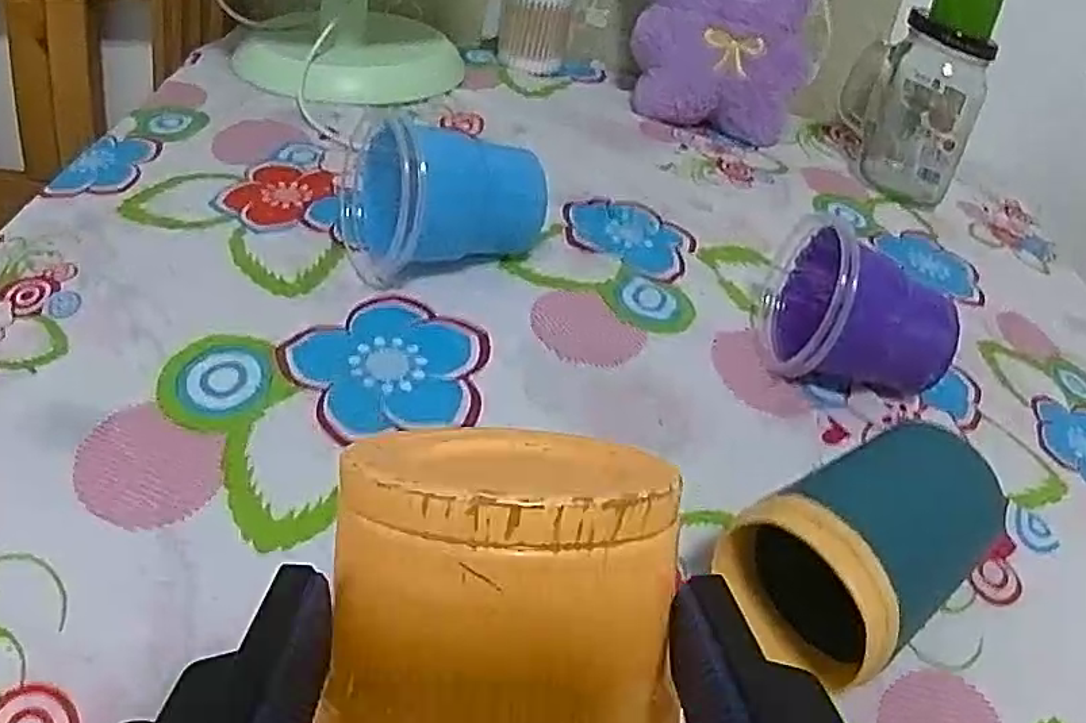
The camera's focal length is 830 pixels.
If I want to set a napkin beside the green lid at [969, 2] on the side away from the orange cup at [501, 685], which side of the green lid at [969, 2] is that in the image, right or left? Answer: right
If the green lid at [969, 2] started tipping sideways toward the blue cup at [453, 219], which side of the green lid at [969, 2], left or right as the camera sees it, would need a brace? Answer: left
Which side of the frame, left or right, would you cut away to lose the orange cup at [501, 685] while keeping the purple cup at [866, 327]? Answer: left
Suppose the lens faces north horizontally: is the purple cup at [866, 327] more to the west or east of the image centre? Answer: east
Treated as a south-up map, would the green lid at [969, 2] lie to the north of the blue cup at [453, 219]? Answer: no
